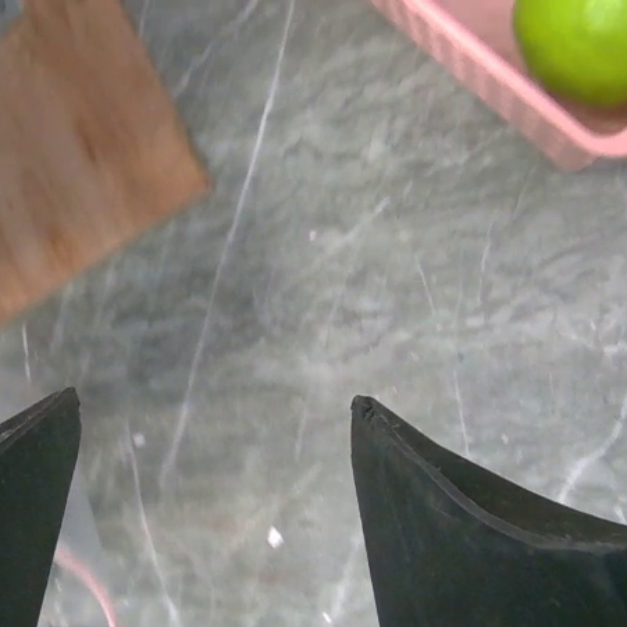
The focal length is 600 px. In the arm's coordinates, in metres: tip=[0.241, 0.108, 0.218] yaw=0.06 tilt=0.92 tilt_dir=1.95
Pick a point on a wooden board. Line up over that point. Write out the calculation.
Wooden board: at (41, 160)
Spot straight below the gripper: (367, 359)
Error right in the picture ≈ -0.212 m
Error up in the picture ≈ 0.128 m
Picture right, in the arm's axes = (cos(yaw), sin(yaw)) = (cos(0.06), sin(0.06)) = (0.998, 0.060)
Picture up, in the arm's axes = (-sin(yaw), cos(yaw)) = (-0.060, 0.998)
Move = error right × picture right + error up × picture up = -0.212 × (0.998, 0.060) + 0.128 × (-0.060, 0.998) = (-0.219, 0.115) m
Goal = tip + move = (0.241, 0.108) + (-0.219, 0.115) = (0.022, 0.223) m
Distance to move = √((-0.219)² + 0.115²) = 0.247 m
Already lined up (within 0.02 m)? 0.247 ≥ 0.02, so no
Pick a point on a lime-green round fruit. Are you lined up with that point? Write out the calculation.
Lime-green round fruit: at (602, 47)
Spot straight below the gripper: (367, 359)
Error right in the picture ≈ 0.106 m
Error up in the picture ≈ 0.131 m
Picture right, in the arm's axes = (cos(yaw), sin(yaw)) = (cos(0.06), sin(0.06)) = (0.998, 0.060)
Picture up, in the arm's axes = (-sin(yaw), cos(yaw)) = (-0.060, 0.998)
Move = error right × picture right + error up × picture up = 0.106 × (0.998, 0.060) + 0.131 × (-0.060, 0.998) = (0.098, 0.137) m
Goal = tip + move = (0.241, 0.108) + (0.098, 0.137) = (0.339, 0.245) m
Distance to move = √(0.098² + 0.137²) = 0.168 m
Lined up (within 0.02 m)? 0.168 ≥ 0.02, so no
